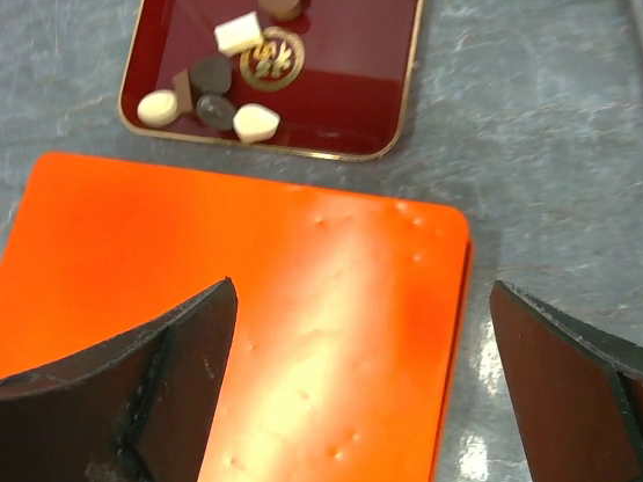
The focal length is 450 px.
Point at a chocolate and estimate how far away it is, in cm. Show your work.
Pixel: (214, 110)
Edges: (197, 105), (233, 117)
Apparent size = √((233 - 197)² + (117 - 105)²) = 38 px
Real size ≈ 3.1 cm
Distance from the camera = focal length × real size / apparent size = 450 × 3.1 / 38 = 36.7 cm
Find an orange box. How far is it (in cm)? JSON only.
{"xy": [351, 280], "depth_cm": 27.8}
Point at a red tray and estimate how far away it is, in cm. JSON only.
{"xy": [353, 37], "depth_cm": 37.2}
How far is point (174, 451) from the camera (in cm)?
10.3
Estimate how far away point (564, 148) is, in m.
0.340
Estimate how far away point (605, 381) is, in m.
0.079
